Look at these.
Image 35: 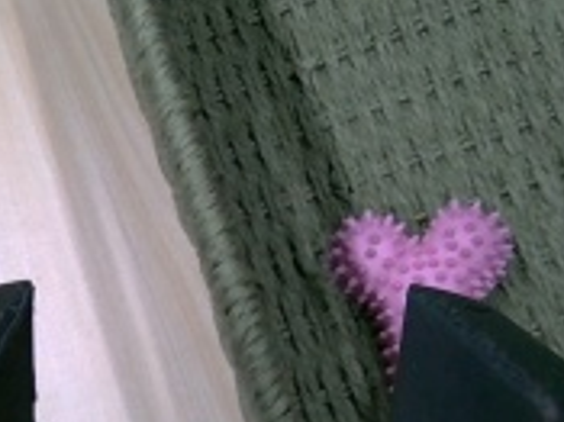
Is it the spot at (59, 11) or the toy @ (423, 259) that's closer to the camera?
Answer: the toy @ (423, 259)
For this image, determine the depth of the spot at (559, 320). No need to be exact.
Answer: about 10 inches
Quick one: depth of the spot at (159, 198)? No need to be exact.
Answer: about 11 inches
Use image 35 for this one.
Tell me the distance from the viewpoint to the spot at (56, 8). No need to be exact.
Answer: about 12 inches
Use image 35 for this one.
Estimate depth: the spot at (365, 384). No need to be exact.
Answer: about 10 inches
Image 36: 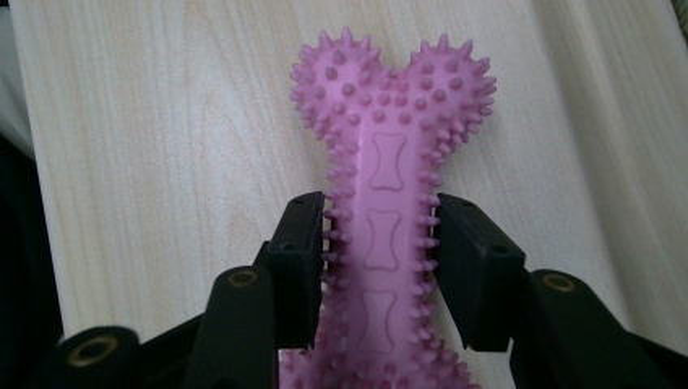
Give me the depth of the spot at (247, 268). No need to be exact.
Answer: about 3 inches
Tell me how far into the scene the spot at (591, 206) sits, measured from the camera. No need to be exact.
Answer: about 5 inches
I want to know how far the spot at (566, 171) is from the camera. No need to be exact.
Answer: about 5 inches
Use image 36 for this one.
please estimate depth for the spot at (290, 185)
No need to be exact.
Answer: about 5 inches
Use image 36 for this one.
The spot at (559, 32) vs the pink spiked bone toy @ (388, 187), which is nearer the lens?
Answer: the pink spiked bone toy @ (388, 187)
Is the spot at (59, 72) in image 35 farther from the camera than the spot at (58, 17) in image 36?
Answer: yes
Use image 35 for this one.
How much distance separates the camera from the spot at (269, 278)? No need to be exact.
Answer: about 10 inches
